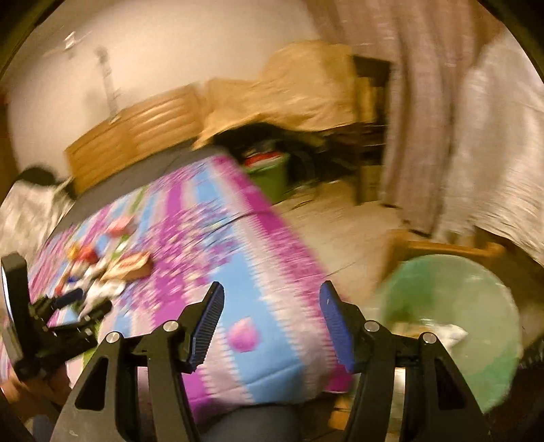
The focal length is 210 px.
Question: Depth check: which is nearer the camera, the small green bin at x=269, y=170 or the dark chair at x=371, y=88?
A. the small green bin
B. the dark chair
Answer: B

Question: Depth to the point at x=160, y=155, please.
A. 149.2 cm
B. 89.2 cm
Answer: A

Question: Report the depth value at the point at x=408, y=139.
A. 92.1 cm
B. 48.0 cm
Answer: A

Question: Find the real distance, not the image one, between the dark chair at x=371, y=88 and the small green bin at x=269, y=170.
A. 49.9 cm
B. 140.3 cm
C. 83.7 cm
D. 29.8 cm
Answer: C

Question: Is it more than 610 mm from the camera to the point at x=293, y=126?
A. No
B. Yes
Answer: B

